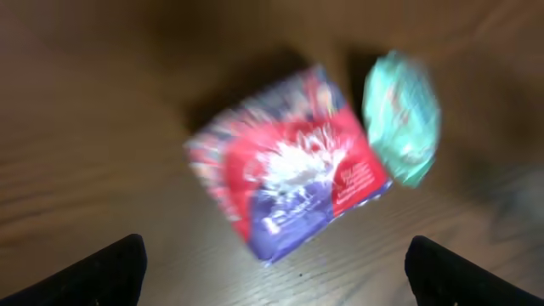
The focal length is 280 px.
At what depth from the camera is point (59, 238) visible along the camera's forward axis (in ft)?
0.823

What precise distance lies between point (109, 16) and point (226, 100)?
0.133 metres

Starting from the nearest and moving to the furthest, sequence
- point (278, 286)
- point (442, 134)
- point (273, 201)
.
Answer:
point (273, 201) → point (278, 286) → point (442, 134)

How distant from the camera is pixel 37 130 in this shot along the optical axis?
24.7 centimetres

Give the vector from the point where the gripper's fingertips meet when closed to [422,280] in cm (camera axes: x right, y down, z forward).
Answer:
(4.7, 0.6, -0.9)

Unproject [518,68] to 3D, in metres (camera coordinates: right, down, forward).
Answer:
(0.298, -0.104, 0.333)

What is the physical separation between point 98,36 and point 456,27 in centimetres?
38.4

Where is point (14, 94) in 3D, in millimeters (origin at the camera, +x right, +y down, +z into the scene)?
(-232, -52, 244)

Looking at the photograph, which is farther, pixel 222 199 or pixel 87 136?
pixel 87 136

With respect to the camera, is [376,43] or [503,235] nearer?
[376,43]

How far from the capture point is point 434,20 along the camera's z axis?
0.313 meters

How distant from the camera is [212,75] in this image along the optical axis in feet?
0.897

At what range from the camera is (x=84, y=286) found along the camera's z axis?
0.233ft

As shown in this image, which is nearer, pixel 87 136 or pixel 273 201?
pixel 273 201

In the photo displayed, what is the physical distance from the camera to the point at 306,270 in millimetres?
292

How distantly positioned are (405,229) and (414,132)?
0.116 m

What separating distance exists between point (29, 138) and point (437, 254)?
31.9 centimetres

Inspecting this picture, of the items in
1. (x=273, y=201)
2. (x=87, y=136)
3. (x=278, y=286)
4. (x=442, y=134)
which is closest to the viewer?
(x=273, y=201)

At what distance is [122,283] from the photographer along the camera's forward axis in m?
0.088

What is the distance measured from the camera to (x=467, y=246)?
325mm

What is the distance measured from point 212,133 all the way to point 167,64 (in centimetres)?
9.8

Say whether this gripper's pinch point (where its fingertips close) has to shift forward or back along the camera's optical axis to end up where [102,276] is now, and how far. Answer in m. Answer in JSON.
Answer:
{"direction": "back", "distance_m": 0.018}

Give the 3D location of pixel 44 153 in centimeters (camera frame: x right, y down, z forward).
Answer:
(-20.9, 0.0, 24.8)

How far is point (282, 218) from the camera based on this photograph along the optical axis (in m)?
0.228

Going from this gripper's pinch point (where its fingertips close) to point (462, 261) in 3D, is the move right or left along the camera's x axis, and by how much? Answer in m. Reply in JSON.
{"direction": "right", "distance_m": 0.051}

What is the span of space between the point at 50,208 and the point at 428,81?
1.340 ft

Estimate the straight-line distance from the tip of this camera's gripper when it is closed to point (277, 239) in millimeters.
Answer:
143
